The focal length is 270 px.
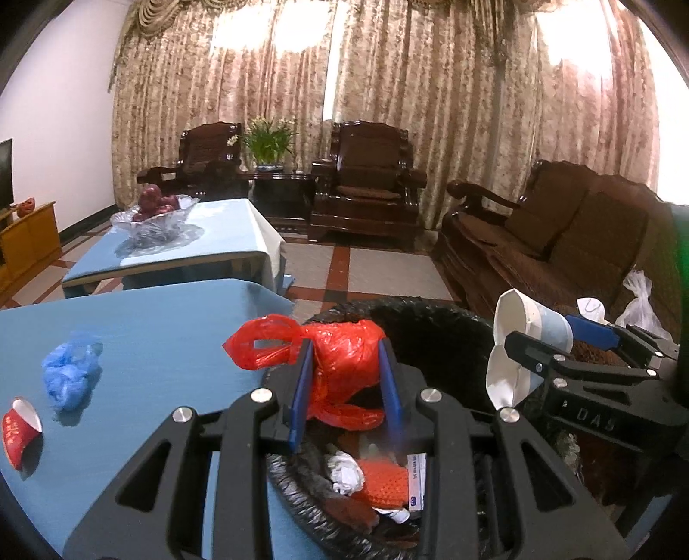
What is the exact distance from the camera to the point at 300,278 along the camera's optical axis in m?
1.453

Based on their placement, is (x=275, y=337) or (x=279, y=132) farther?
(x=279, y=132)

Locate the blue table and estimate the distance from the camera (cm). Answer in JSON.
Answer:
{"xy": [164, 328], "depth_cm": 29.3}

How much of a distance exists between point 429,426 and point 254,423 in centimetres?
5.0

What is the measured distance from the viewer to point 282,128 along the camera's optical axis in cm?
177.8

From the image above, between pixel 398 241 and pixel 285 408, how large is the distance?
6.519ft

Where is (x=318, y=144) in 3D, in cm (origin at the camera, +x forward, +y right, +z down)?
(228.8, -27.1, -131.8)

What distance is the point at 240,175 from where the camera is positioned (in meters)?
1.954

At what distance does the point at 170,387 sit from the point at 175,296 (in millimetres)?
187

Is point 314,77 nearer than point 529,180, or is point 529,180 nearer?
point 529,180

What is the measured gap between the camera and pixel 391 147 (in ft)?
7.038

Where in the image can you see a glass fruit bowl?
[155,221]

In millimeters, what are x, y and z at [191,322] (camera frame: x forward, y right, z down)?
(314, -211, 54)

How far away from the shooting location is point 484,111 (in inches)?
79.13

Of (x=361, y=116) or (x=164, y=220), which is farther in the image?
(x=361, y=116)

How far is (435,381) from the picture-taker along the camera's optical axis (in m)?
0.359

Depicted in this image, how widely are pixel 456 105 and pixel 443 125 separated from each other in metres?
0.278

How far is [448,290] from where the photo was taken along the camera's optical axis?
1474 mm

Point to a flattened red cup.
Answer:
[20,427]

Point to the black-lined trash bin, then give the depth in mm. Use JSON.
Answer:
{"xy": [431, 315], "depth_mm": 344}

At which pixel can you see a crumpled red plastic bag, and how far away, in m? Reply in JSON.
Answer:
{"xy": [340, 362], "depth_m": 0.119}

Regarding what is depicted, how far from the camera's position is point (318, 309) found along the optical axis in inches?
47.97
